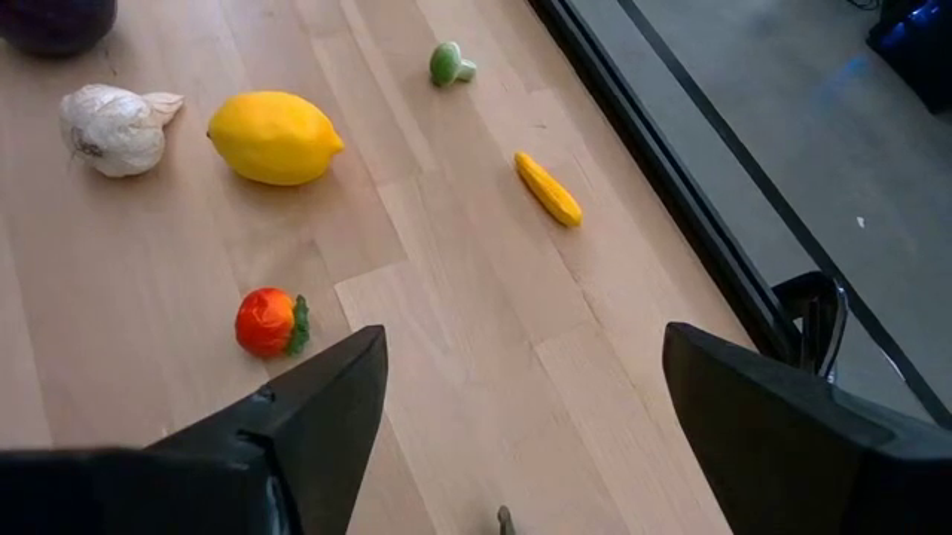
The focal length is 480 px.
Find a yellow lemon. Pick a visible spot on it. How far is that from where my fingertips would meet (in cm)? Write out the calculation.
Where the fingertips would meet: at (522, 350), depth ≈ 10.9 cm
Yellow lemon: at (275, 140), depth ≈ 25.8 cm
Forward = object depth − fingertip depth = 25.8 − 10.9 = 14.9 cm
Right of the fingertips ≈ -11.8 cm
Down from the fingertips ≈ -8.7 cm
Distance = √(forward² + right² + down²) = √(14.9² + (-11.8)² + (-8.7)²) = 20.9 cm
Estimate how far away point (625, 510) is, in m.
0.266
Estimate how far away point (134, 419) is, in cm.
22.8
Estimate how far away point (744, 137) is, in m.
1.769
